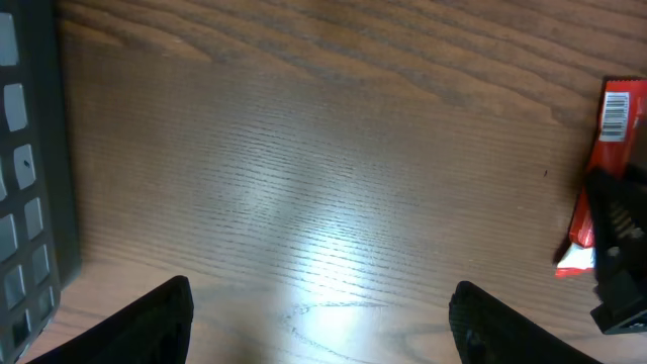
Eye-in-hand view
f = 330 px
Which way and how far, horizontally and vertically, to line the fingers up with the barcode at (617, 99) in cm? Digits only. Count right and down as positive.
(20.0, -2.5)
Quick check: fingertips to the barcode at (617, 99), along the approach axis, how far in cm? Digits only.
15.5
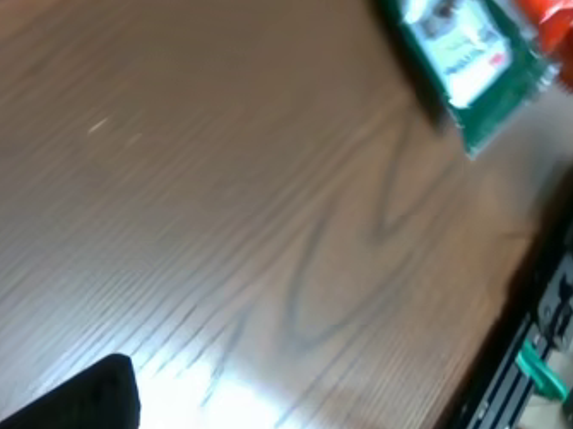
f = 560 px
Quick check: fingertips to the package at (484, 67), along the approach axis, how far in cm? Digits only.
32.7
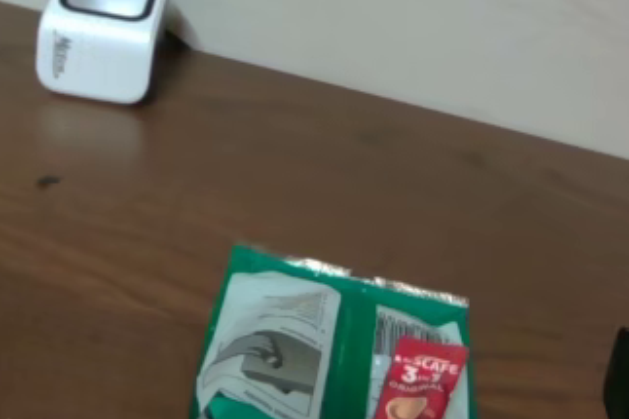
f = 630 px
Quick check: fingertips to the barcode at (396, 328), along the approach axis, how far in cm? Digits only.
18.8
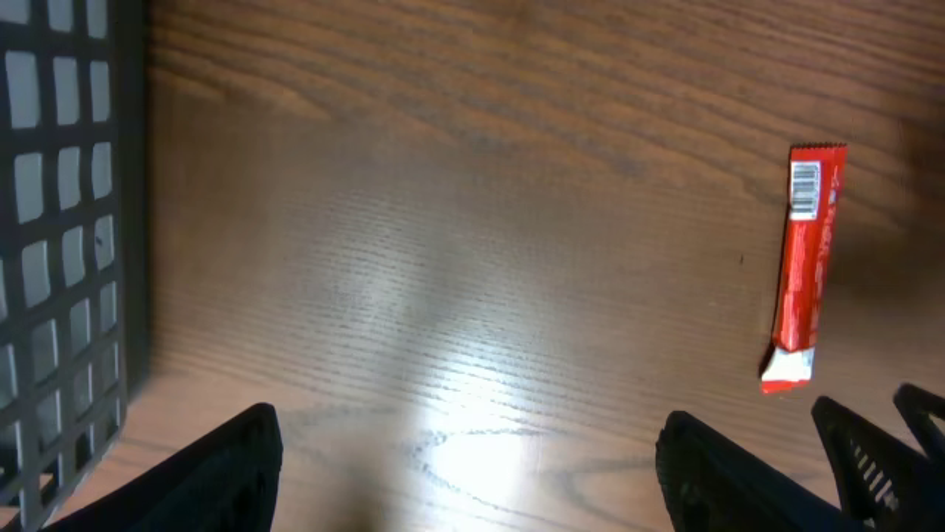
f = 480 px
Quick check: fingertips to the red stick packet at (818, 160), along the approach axis, how far in cm? Digits only.
19.9
